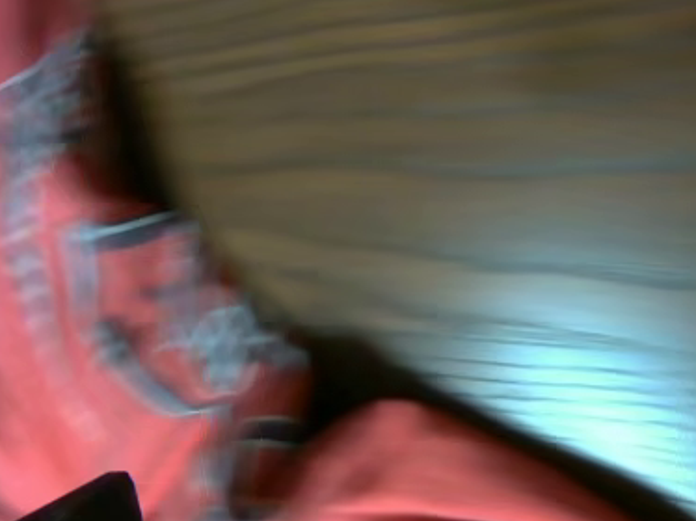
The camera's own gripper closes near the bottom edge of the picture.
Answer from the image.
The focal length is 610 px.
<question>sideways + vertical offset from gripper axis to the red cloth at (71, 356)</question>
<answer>Shift 14.4 cm to the left and 4.9 cm down.</answer>
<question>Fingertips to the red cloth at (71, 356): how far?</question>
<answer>Around 20.3 cm to the red cloth.</answer>
